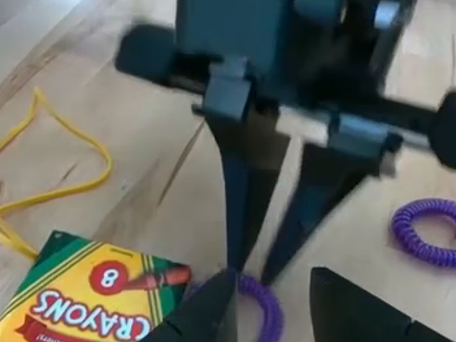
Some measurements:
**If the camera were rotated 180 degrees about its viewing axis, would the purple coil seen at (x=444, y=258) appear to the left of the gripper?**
yes

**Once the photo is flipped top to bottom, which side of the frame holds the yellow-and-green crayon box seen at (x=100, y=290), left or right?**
left

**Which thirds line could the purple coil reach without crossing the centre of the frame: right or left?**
right

